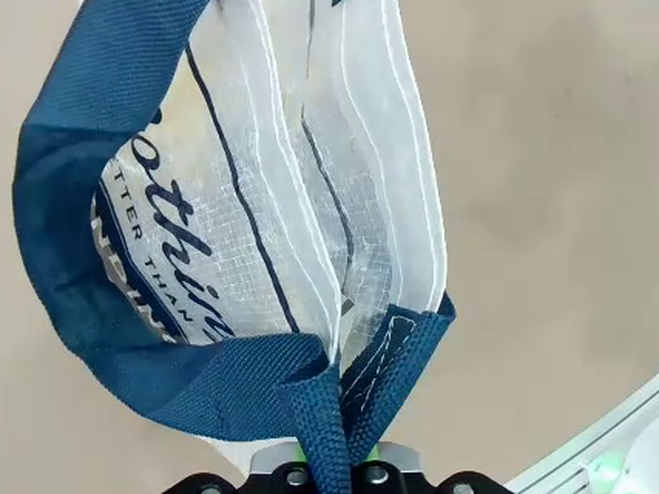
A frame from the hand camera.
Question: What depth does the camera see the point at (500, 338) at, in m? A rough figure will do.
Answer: About 0.44 m from the camera.

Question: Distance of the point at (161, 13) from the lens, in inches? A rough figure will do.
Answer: About 4 in.

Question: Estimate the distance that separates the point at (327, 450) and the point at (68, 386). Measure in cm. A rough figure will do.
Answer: Somewhere around 31 cm.

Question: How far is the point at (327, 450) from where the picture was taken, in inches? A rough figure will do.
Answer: Approximately 4 in.

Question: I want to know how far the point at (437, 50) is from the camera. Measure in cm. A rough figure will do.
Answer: I'd estimate 41 cm.

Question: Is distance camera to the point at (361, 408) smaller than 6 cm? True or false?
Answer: False

